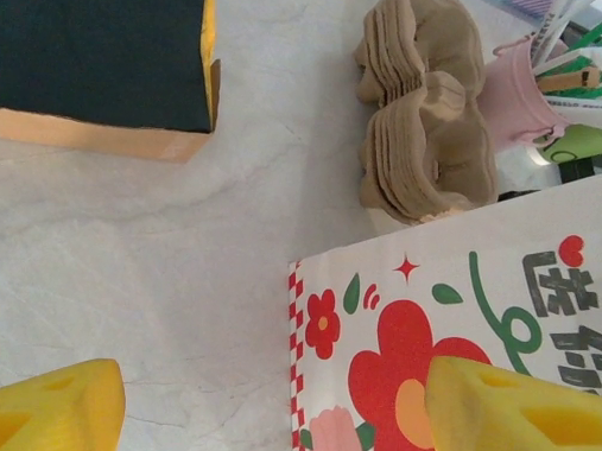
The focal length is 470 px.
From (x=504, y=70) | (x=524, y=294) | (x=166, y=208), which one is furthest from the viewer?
(x=504, y=70)

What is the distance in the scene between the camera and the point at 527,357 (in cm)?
19.7

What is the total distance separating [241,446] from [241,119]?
247 mm

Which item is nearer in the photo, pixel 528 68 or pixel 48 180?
pixel 48 180

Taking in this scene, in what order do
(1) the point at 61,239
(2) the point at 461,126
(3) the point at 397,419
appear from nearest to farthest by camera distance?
(3) the point at 397,419, (1) the point at 61,239, (2) the point at 461,126

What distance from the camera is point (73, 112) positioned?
0.26m

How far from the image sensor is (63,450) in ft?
0.22

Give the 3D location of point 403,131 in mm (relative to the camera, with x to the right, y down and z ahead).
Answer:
(78, -73, 362)

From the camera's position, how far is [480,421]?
0.07 metres

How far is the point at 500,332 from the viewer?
8.21 inches

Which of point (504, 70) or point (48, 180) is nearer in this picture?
point (48, 180)

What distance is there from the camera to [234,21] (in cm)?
39.8

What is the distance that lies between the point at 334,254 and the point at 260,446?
14.5 centimetres

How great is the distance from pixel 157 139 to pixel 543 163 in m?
0.50

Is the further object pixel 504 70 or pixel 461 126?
pixel 504 70

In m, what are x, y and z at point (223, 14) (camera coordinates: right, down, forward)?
(-0.067, -0.183, 0.394)

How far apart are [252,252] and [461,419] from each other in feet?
0.94

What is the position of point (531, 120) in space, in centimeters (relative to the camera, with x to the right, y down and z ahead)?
(21.3, -9.8, 44.1)

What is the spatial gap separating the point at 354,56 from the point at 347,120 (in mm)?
76

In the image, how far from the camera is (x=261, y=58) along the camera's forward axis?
40.6 centimetres

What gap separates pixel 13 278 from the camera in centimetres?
26.8

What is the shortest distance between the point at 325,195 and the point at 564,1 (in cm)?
25.8

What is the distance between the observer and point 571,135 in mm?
546
